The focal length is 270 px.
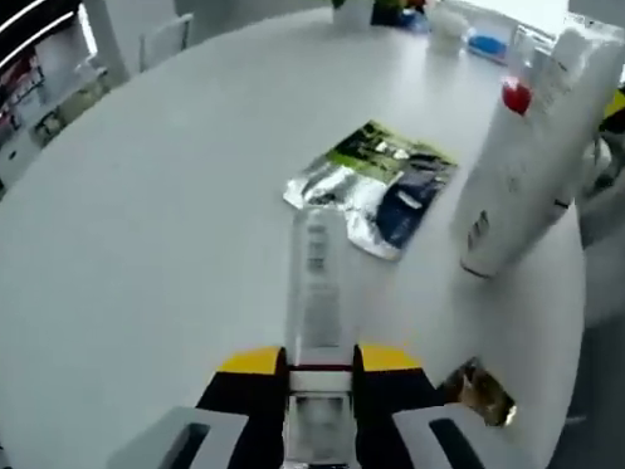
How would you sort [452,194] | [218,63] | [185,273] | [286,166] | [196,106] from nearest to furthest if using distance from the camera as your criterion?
[185,273]
[452,194]
[286,166]
[196,106]
[218,63]

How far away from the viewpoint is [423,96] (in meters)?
0.348

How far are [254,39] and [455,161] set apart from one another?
759 mm

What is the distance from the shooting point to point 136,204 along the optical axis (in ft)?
0.815

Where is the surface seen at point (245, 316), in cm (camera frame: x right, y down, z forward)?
(-4.5, 5.6, 17.3)

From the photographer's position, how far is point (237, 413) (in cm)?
6.2

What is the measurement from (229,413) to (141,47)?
1103 mm

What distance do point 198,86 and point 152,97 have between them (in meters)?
0.120

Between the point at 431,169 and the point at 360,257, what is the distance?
4.97 inches

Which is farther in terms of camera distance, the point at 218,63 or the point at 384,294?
the point at 218,63

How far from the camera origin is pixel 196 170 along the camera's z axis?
26.9 centimetres

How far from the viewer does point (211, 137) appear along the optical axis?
1.004ft

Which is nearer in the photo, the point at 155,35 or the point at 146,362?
the point at 146,362

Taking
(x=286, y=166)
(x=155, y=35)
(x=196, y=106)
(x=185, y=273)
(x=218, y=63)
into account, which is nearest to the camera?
(x=185, y=273)

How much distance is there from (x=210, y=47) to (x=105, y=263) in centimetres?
82.7

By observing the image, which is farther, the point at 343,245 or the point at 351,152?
the point at 351,152

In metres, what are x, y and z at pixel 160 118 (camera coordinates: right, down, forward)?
(-0.257, -0.196, 0.368)

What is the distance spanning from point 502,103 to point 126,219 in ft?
1.106

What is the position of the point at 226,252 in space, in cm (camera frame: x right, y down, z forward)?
(-6.8, 1.4, 20.4)

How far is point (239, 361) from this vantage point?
8.8 cm

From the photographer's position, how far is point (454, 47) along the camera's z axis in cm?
51.1

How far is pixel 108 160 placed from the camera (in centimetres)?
31.7

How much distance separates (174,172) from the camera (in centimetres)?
27.2
